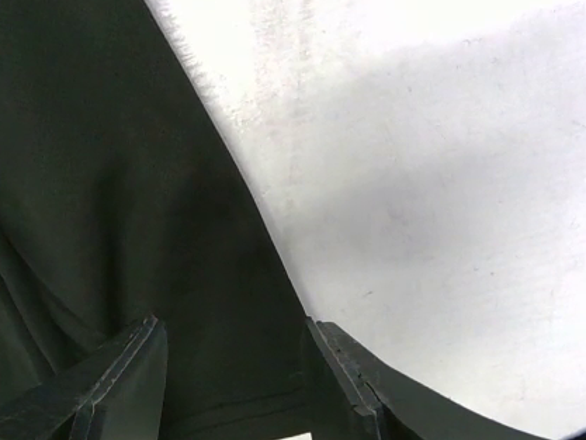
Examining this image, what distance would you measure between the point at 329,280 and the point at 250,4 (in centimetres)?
10.2

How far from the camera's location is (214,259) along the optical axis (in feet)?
0.668

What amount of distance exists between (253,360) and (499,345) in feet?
0.317

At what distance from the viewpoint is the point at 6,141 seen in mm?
189

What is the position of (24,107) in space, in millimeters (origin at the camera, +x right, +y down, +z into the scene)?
(-94, -40, 188)

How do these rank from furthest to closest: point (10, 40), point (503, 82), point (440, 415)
point (503, 82) → point (10, 40) → point (440, 415)

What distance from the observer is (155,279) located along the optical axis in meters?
0.203

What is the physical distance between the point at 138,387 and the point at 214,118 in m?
0.111

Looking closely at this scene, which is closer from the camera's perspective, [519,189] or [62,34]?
[62,34]

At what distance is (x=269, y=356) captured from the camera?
0.700 ft

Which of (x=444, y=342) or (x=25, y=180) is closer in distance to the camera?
(x=25, y=180)

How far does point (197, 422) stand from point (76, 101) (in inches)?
5.15

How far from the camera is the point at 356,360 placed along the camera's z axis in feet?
0.351

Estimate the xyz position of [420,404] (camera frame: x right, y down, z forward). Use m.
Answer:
(0.020, 0.028, 0.086)

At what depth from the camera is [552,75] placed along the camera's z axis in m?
0.205

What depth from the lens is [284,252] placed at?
8.16 inches

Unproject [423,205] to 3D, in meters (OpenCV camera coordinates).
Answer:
(0.047, -0.005, 0.209)

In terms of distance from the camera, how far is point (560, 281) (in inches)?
8.66

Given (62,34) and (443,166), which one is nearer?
(62,34)

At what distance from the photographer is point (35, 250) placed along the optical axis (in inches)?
7.73

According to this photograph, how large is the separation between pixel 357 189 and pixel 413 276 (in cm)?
4.0

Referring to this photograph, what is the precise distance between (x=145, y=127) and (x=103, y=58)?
0.027 meters

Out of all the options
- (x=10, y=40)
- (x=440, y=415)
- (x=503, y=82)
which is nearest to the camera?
(x=440, y=415)
